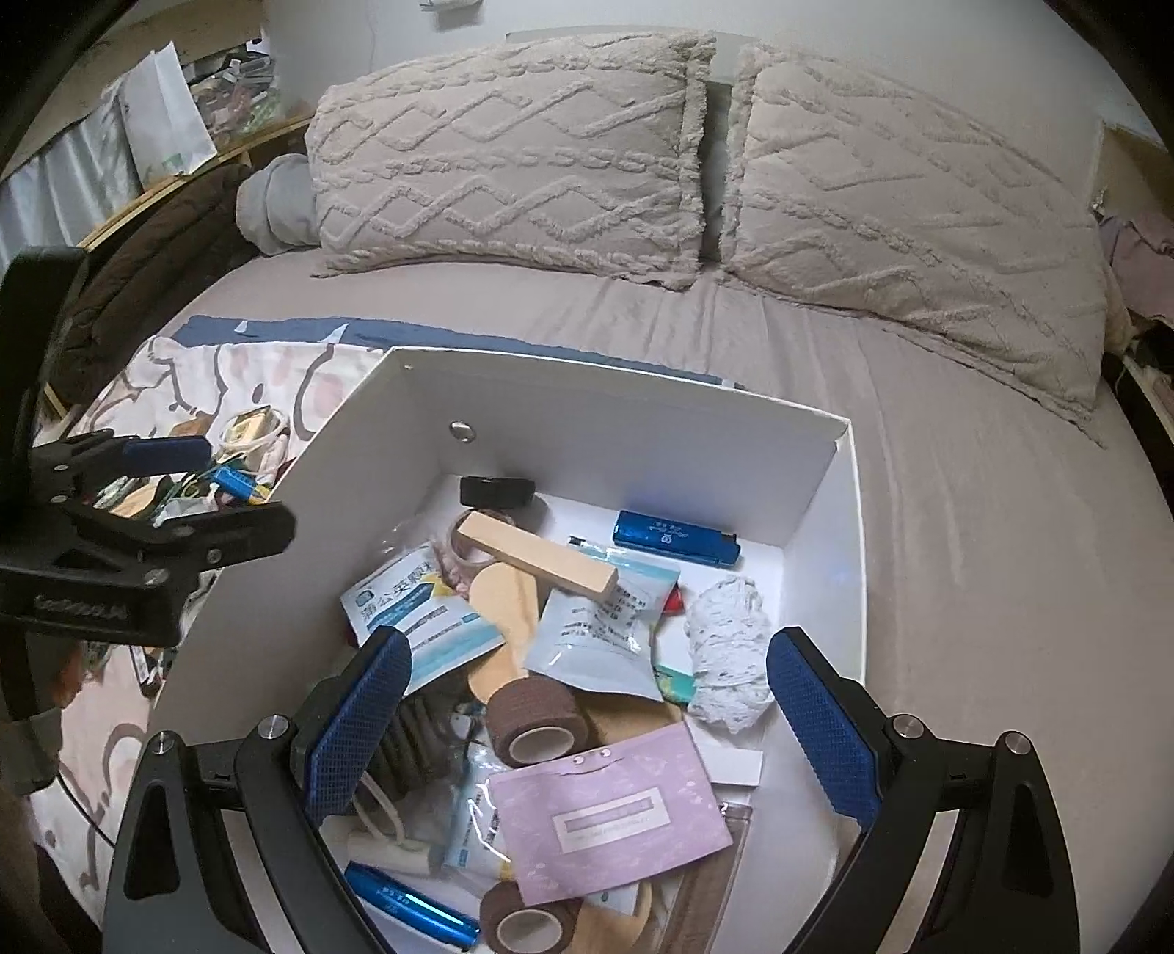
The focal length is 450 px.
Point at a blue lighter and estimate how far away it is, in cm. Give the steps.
Location: (687, 541)
Opposite edges: (615, 525), (739, 553)
Apparent size = √((739 − 615)² + (553 − 525)²) = 127 px
Physical size ≈ 8.1 cm
Depth = focal length × physical size ÷ apparent size = 450 × 8.1 ÷ 127 = 28.7 cm
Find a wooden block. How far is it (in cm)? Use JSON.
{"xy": [552, 561], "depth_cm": 23.3}
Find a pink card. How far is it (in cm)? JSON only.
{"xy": [621, 813], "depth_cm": 16.3}
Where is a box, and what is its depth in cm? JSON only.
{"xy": [760, 468], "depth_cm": 23.2}
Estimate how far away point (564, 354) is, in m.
0.393
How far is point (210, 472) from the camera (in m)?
0.281
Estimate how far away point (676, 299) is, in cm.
51.0
